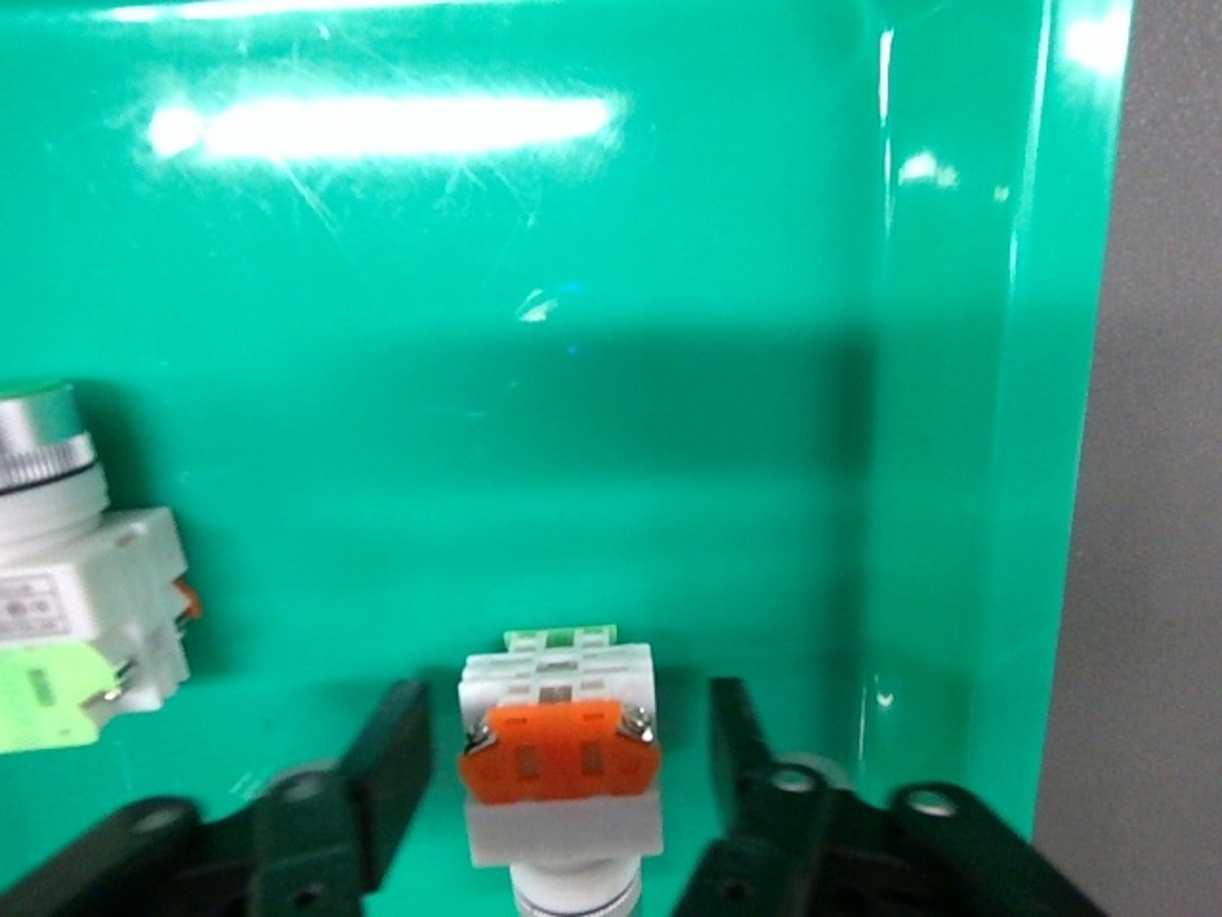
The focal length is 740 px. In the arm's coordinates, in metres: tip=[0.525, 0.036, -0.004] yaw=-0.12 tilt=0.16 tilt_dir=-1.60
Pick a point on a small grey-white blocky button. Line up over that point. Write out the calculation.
Small grey-white blocky button: at (558, 767)
Spot straight below the gripper: (570, 746)
Gap right in the picture ≈ -0.001 m
Gap up in the picture ≈ 0.015 m (measured parallel to the ground, though from here the point appears below the landing spot)
Picture right, in the arm's axes = (cos(yaw), sin(yaw)) = (cos(-0.12), sin(-0.12)) = (0.993, -0.120)
Picture up, in the arm's axes = (-sin(yaw), cos(yaw)) = (0.120, 0.993)
Move = gap right × picture right + gap up × picture up = -0.001 × (0.993, -0.120) + 0.015 × (0.120, 0.993) = (0.001, 0.015) m
Target = tip + move = (0.525, 0.036) + (0.001, 0.015) = (0.526, 0.051) m
Length of the move = √(0.001² + 0.015²) = 0.015 m
Lined up before moving (within 0.02 m)? 0.015 < 0.02, so yes
